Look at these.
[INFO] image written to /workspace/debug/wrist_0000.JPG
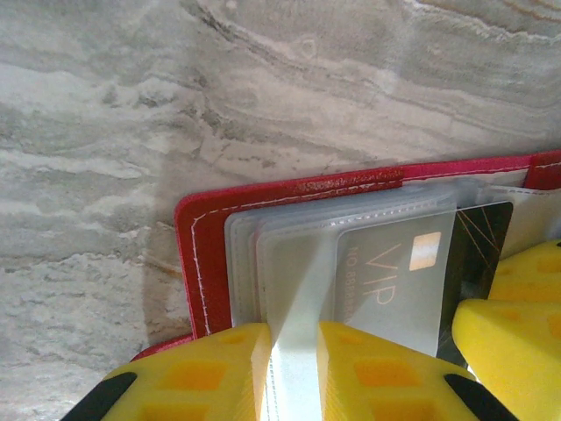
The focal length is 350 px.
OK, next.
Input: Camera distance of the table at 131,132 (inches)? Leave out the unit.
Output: 2.6
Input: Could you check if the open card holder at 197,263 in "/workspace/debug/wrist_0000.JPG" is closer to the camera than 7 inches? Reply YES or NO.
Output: YES
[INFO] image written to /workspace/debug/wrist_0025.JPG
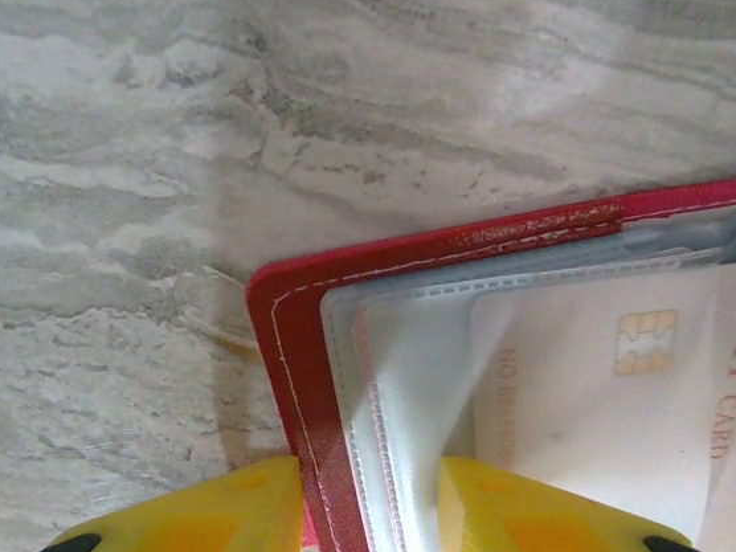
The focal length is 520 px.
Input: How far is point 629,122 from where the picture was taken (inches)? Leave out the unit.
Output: 3.0
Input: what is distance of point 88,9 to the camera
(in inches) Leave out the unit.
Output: 2.4
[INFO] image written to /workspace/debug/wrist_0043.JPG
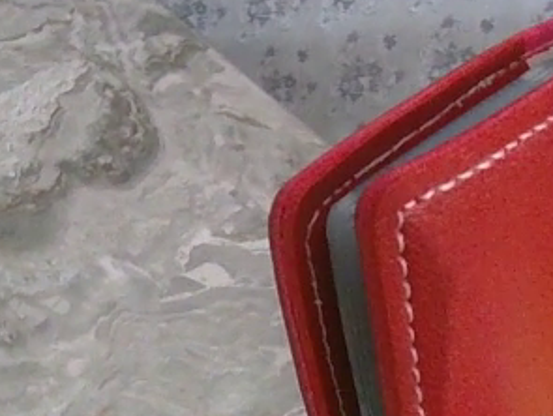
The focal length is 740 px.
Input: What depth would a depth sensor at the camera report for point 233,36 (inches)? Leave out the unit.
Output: 28.7
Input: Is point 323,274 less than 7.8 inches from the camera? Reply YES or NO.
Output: YES
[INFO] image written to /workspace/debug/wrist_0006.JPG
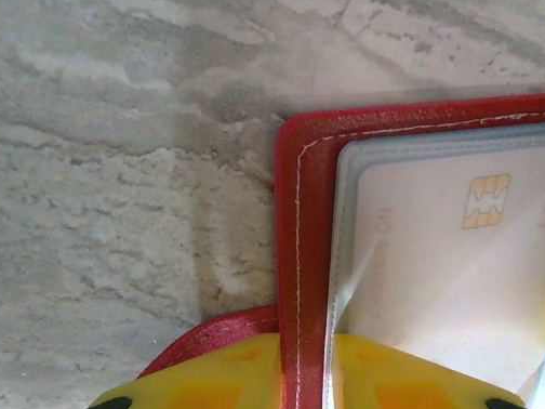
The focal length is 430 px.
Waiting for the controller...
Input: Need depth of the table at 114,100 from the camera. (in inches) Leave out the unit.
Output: 2.5
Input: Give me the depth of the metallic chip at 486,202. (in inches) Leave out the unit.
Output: 3.2
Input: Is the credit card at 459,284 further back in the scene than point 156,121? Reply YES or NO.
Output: YES
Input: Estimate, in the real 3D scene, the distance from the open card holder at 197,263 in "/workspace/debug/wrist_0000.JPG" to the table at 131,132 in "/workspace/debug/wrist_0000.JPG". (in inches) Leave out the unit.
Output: 1.3
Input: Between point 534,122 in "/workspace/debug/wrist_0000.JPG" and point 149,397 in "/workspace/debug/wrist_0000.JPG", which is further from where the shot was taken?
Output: point 534,122 in "/workspace/debug/wrist_0000.JPG"
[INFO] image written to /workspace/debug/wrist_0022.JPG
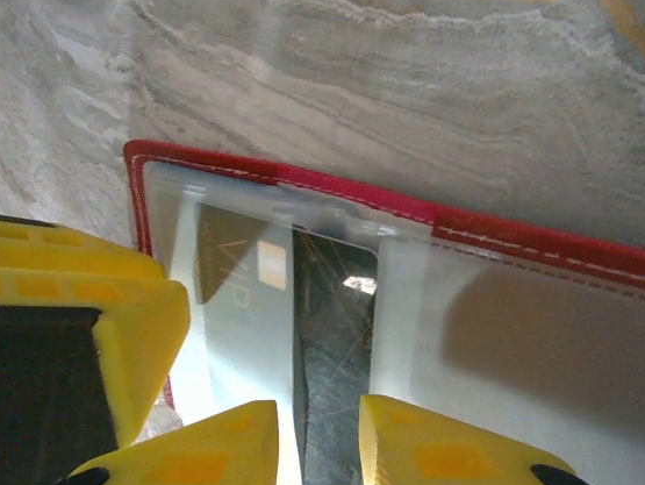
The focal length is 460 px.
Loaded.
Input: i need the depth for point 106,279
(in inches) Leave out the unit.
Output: 4.3
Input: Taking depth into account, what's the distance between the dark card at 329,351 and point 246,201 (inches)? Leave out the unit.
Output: 1.6
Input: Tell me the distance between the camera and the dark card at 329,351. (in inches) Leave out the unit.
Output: 4.1
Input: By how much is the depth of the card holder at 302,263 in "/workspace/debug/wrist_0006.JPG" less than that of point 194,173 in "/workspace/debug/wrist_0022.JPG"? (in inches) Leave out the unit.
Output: 1.5
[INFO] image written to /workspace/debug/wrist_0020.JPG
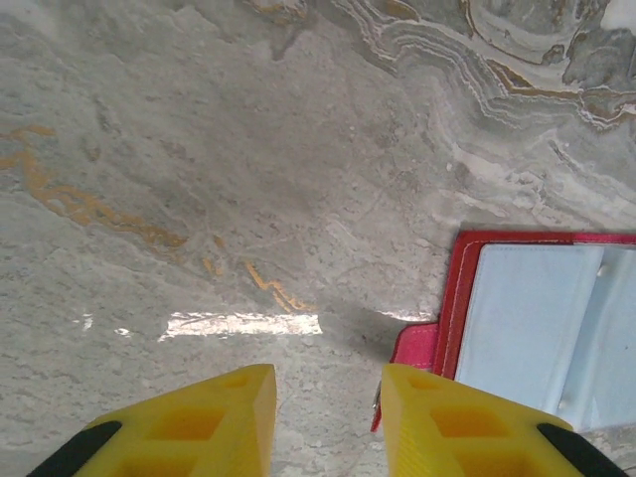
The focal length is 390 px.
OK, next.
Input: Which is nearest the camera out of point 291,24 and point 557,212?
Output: point 291,24
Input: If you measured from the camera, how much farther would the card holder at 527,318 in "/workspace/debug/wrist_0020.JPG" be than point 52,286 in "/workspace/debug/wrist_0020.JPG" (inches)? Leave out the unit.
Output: 1.7
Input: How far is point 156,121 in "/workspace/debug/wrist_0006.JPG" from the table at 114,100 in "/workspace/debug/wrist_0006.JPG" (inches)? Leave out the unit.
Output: 0.3
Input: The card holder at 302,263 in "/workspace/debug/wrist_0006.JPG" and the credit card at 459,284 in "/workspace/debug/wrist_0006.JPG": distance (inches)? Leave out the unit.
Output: 1.4
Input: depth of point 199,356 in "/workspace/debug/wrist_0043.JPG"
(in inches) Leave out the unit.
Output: 16.6
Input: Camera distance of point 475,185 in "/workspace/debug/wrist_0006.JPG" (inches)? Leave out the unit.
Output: 3.1
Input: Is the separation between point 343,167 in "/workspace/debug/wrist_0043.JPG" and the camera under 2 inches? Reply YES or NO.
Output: NO
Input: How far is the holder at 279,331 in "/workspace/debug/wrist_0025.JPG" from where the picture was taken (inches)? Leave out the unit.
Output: 3.2
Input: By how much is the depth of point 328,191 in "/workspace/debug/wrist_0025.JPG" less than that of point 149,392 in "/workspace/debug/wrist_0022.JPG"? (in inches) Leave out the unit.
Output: 1.3
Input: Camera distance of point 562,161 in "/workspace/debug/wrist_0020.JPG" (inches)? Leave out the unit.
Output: 6.2
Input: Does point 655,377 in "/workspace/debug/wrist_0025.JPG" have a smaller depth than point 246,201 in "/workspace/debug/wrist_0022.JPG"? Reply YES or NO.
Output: YES
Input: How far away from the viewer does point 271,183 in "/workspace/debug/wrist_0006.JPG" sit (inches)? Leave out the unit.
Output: 3.0
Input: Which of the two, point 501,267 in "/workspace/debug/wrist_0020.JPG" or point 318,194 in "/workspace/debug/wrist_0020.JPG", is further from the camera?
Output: point 501,267 in "/workspace/debug/wrist_0020.JPG"
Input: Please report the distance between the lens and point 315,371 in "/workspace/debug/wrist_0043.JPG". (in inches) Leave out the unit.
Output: 3.6
